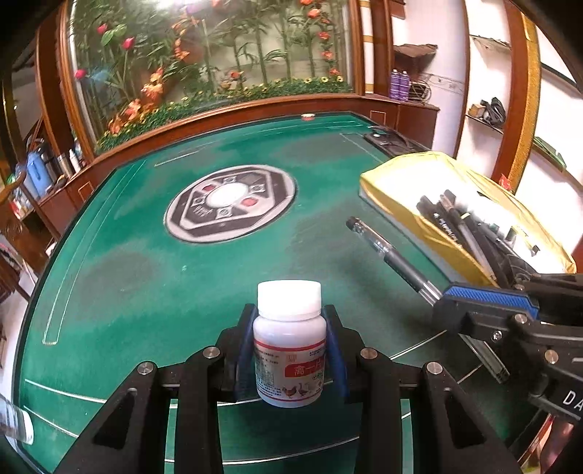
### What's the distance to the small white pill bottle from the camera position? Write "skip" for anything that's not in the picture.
approximately 88 mm

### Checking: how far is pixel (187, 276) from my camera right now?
approximately 208 mm

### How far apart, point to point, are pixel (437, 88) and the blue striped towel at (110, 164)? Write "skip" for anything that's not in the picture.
skip

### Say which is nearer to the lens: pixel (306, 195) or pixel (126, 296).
pixel (126, 296)

